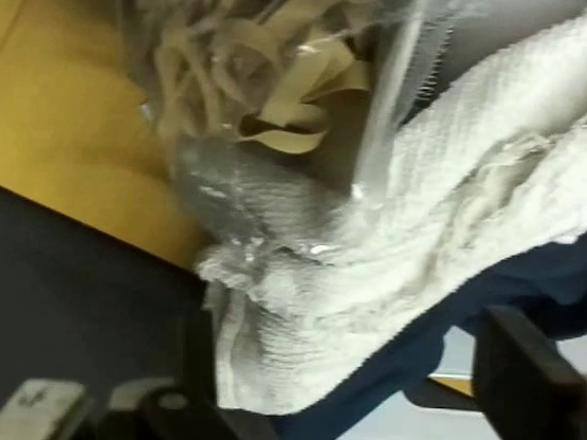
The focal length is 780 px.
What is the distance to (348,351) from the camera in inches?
17.95

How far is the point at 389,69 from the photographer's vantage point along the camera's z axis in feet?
1.062

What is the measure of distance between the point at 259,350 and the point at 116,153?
0.640 ft

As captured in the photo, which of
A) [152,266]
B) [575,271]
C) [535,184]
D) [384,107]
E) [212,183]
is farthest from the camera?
[152,266]

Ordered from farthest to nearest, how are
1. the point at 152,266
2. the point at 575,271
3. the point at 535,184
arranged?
the point at 152,266 → the point at 575,271 → the point at 535,184

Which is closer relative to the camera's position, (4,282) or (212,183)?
(212,183)

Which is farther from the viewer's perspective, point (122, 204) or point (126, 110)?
point (122, 204)

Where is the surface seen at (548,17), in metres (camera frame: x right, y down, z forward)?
(0.147, -0.118, 0.481)

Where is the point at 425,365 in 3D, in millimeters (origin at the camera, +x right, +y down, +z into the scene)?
(91, 102, 549)

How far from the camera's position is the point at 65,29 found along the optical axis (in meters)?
0.496

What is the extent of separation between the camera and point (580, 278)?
20.58 inches

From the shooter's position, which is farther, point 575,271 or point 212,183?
point 575,271

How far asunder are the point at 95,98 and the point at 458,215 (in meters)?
0.259

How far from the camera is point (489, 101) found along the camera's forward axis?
1.344 ft

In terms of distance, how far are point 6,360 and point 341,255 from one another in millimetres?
353

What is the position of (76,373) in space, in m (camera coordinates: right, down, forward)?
(-0.184, 0.130, 0.636)

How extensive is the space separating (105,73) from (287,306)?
0.216 meters

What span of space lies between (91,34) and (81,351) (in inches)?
10.59

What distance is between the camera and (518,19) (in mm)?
482

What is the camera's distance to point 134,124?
1.800 ft

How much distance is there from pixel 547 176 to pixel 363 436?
10.47 inches

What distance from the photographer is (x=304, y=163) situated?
1.265 ft

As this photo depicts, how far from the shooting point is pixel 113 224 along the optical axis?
611 millimetres
